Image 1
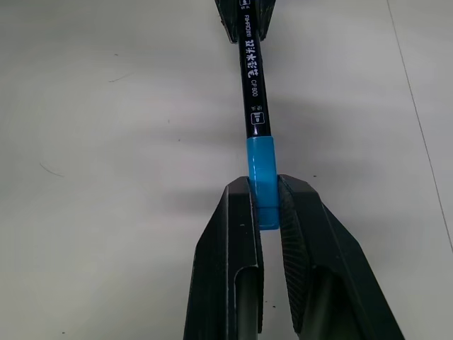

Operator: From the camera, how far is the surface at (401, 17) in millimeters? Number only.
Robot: 264
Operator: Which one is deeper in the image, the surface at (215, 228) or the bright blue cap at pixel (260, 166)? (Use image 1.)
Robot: bright blue cap at pixel (260, 166)
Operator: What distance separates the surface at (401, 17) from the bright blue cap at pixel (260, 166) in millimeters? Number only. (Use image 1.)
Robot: 271
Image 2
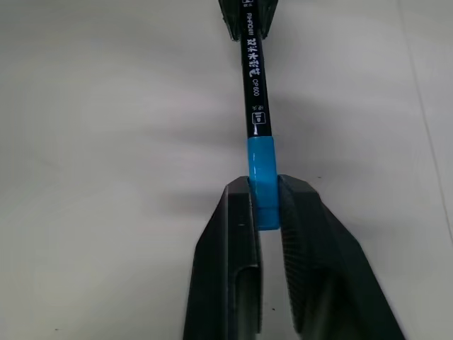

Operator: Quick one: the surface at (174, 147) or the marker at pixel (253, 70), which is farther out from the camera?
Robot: surface at (174, 147)
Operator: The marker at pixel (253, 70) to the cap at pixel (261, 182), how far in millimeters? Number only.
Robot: 47
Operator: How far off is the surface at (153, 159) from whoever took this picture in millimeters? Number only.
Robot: 165
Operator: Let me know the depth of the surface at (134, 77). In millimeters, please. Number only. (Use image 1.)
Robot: 182
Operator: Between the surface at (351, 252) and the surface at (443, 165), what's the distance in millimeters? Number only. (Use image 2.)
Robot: 213
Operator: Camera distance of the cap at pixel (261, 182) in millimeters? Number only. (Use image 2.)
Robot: 95
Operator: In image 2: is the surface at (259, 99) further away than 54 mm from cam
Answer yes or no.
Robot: yes
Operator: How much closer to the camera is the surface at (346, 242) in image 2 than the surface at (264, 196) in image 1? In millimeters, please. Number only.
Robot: 29
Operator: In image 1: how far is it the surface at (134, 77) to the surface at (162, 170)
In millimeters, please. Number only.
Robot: 67
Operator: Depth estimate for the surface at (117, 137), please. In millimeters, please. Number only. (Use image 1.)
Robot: 168
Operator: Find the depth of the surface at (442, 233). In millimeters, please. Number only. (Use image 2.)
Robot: 197
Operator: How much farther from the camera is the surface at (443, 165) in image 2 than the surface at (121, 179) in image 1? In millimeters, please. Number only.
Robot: 58
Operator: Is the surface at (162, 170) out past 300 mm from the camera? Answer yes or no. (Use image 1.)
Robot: no
